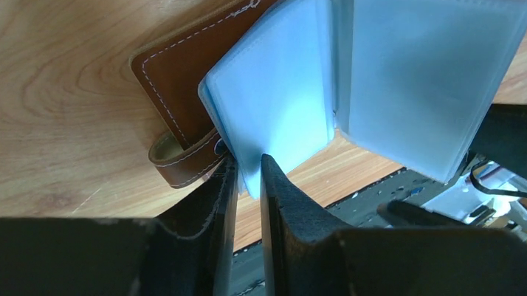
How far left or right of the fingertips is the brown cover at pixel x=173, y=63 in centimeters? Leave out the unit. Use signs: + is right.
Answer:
-2.6
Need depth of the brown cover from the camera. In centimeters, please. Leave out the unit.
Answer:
11.0
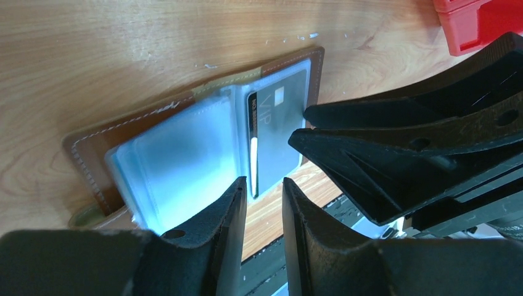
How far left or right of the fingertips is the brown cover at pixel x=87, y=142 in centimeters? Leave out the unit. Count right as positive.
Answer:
-7.3
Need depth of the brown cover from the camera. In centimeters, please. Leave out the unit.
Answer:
11.0
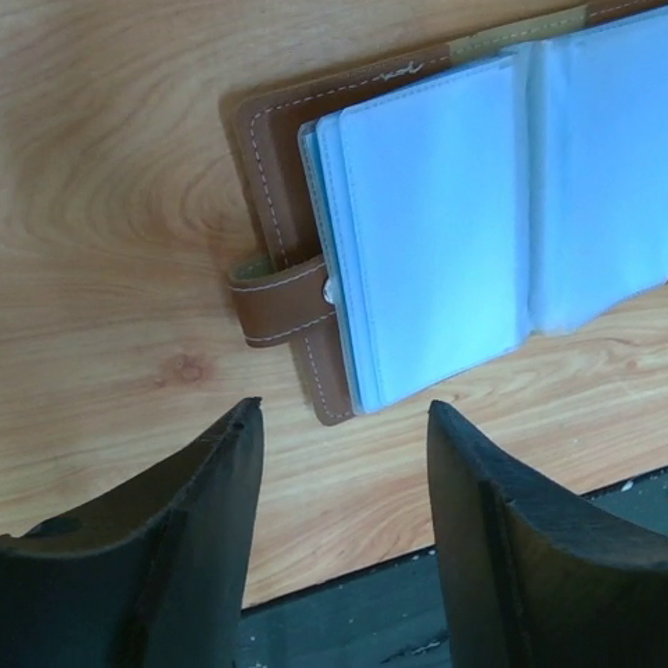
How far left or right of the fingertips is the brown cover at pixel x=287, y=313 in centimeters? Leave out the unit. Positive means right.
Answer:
-1.5
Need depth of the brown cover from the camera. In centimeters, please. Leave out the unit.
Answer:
16.0
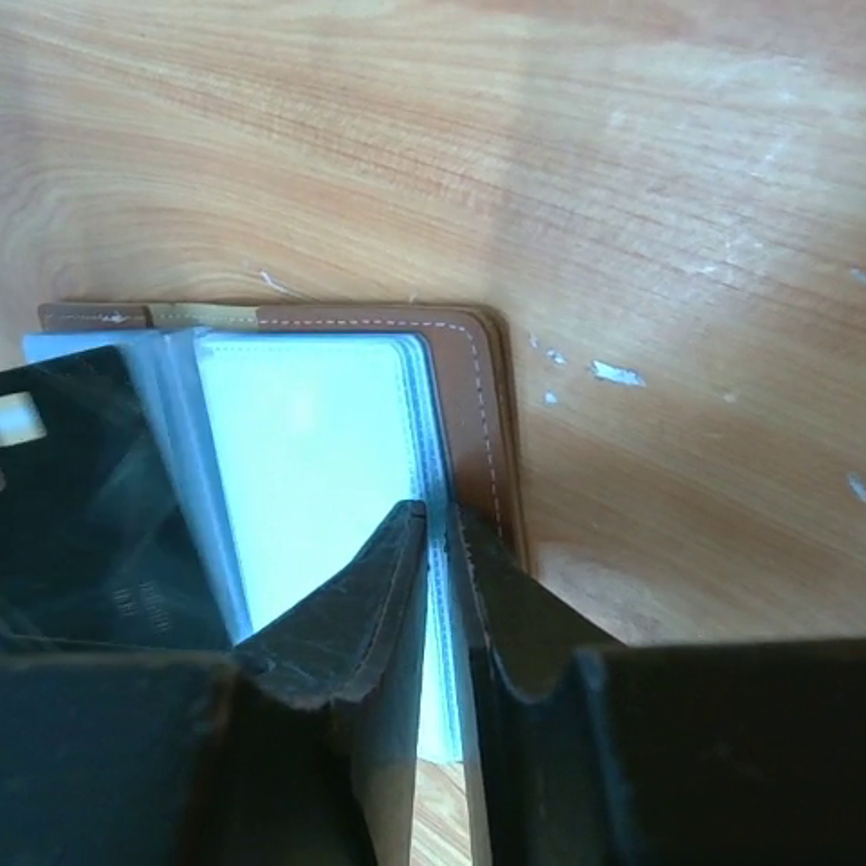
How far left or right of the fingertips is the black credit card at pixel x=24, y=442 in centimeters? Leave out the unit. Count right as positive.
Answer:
-9.4
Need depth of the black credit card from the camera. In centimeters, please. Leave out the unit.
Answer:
18.1
